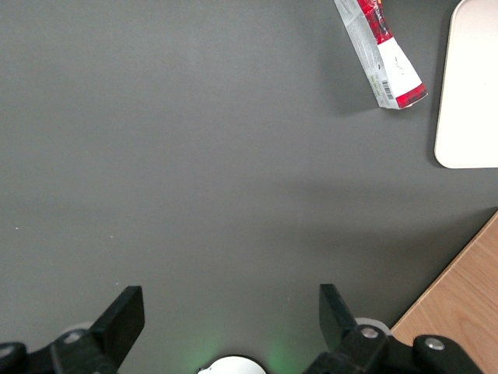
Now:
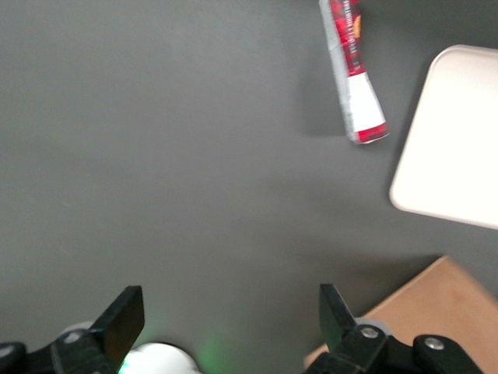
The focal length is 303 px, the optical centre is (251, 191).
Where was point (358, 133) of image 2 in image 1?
[396, 99]
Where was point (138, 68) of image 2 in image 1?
[159, 86]
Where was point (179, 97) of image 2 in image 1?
[205, 105]
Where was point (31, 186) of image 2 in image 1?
[76, 225]
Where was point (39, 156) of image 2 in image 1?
[78, 194]
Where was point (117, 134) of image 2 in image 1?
[150, 156]
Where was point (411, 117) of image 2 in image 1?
[441, 73]
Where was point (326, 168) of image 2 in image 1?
[364, 144]
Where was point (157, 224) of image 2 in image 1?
[205, 236]
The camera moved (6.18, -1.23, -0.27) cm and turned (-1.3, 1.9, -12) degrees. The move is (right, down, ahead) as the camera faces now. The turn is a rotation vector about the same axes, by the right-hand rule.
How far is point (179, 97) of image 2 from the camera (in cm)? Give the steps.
Match in image 1: (205, 105)
Lens distortion: small
With the camera's turn undone = (205, 105) rotated by (1.3, -1.9, 12) degrees = (214, 88)
Disparity in x = 214 - 179 = 35 px
Pixels from centre = 214 - 251 = -37 px
Depth = (focal length * move right - pixels from centre * move ahead) / disparity = (303 * 6.18 - (-37) * (-0.27)) / 35 = (1872.54 - 9.99) / 35 = 1862.55 / 35 = 53.2 cm
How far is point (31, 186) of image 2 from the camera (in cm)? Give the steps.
Match in image 1: (76, 225)
Lens distortion: small
With the camera's turn undone = (76, 225) rotated by (1.3, -1.9, 12) degrees = (60, 180)
Disparity in x = 60 - 31 = 29 px
Pixels from centre = 60 - 251 = -191 px
Depth = (focal length * move right - pixels from centre * move ahead) / disparity = (303 * 6.18 - (-191) * (-0.27)) / 29 = (1872.54 - 51.57) / 29 = 1820.97 / 29 = 62.8 cm
